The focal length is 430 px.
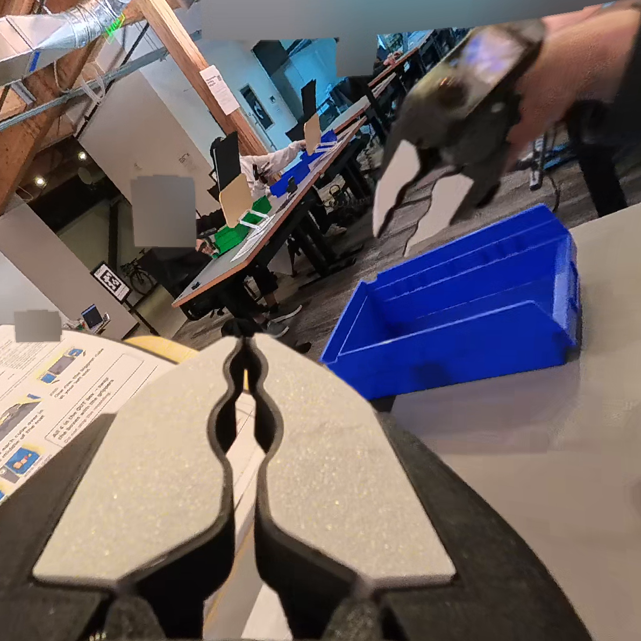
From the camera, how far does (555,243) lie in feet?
2.147

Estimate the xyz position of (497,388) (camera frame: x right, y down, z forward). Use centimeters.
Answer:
(20.3, 8.7, 55.6)

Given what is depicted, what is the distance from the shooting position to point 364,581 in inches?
2.36

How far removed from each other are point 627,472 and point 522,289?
33.9cm

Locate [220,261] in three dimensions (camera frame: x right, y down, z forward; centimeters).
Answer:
(-71.5, -38.7, 296.0)

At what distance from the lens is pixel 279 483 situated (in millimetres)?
74

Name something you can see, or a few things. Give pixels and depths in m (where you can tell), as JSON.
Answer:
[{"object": "blue bin", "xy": [458, 306]}, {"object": "grey table", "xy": [569, 502], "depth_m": 0.398}]

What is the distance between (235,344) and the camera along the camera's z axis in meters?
0.117

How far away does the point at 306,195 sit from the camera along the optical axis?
10.455 ft

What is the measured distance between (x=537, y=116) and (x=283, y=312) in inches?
126.72

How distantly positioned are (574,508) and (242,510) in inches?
11.06

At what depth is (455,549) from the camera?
67 millimetres

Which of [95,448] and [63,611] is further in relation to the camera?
[95,448]

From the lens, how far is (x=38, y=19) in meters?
3.385

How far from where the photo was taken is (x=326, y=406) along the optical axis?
0.096 metres

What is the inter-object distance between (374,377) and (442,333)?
131mm
